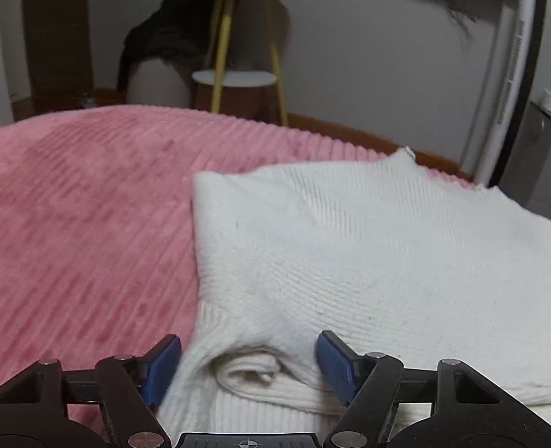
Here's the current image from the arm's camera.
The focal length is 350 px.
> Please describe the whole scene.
A white piece of fabric that looks like a garment lies on a pink ribbed cover, with the gripper's dark blue-tipped fingers at the bottom of the view. Behind it are a grey wall and a small round white-topped piece of furniture with yellowish legs. Something dark hangs or rests near the back.
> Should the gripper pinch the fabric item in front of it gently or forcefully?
Gently
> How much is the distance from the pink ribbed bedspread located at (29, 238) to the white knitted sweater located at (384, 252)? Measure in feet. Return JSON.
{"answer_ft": 0.8}
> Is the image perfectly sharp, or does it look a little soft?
It looks a little soft, with fine detail smoothed away.
